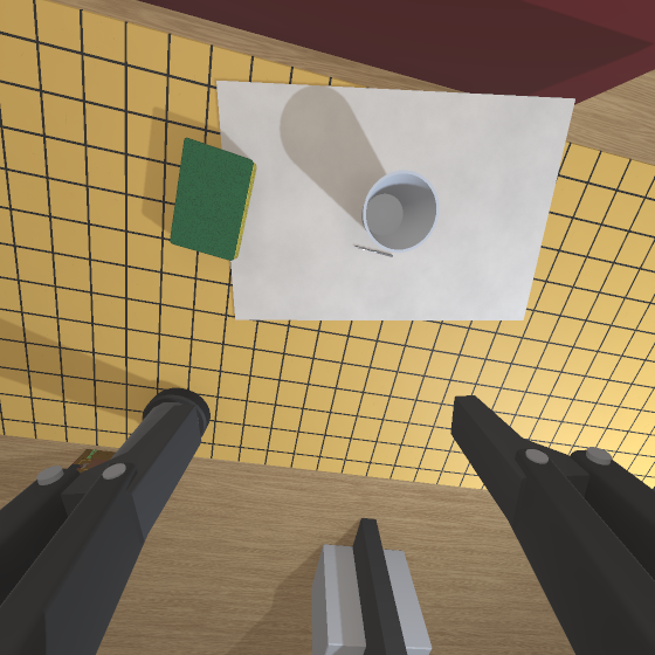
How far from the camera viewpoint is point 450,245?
40.5cm

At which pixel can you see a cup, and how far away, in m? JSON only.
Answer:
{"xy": [400, 211], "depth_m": 0.384}

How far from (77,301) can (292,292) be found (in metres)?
0.281

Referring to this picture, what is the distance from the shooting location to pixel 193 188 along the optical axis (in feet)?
1.111

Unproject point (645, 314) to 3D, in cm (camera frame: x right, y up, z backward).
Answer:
(47.4, 2.0, -45.8)

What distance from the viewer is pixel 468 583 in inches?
69.54

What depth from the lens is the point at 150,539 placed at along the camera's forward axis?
4.966 ft

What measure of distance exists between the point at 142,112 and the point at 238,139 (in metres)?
0.106

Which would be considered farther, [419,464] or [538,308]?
[419,464]

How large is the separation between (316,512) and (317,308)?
1454 millimetres

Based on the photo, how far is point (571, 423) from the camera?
516 mm

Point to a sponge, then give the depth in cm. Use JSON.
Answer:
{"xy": [212, 200], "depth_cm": 34.4}

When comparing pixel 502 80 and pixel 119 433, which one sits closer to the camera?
pixel 119 433

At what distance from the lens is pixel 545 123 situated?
36.6 centimetres

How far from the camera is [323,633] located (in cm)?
130.6

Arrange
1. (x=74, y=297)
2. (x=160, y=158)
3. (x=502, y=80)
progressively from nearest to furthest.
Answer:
(x=160, y=158)
(x=74, y=297)
(x=502, y=80)

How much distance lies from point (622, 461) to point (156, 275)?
2.710ft

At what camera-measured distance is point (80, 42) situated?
0.318 meters

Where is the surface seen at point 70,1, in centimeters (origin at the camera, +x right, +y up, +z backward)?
(-72.0, 91.3, -86.0)
